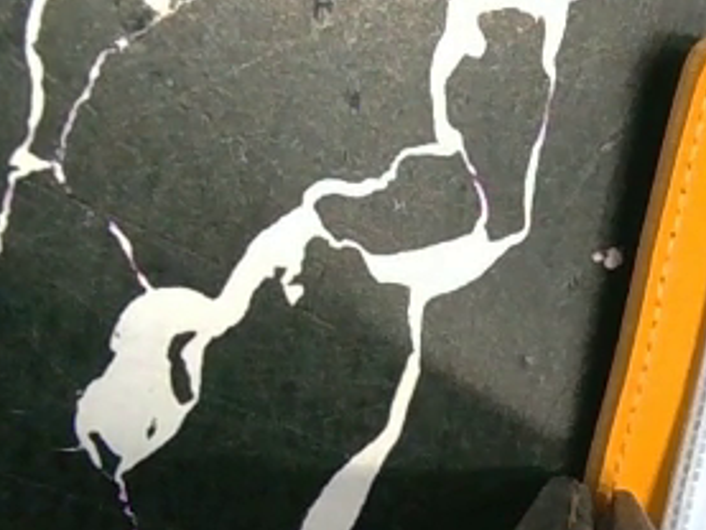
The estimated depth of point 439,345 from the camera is 13 cm.
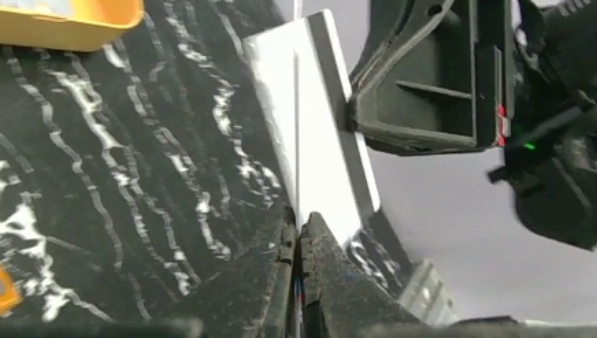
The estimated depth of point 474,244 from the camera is 78 cm.
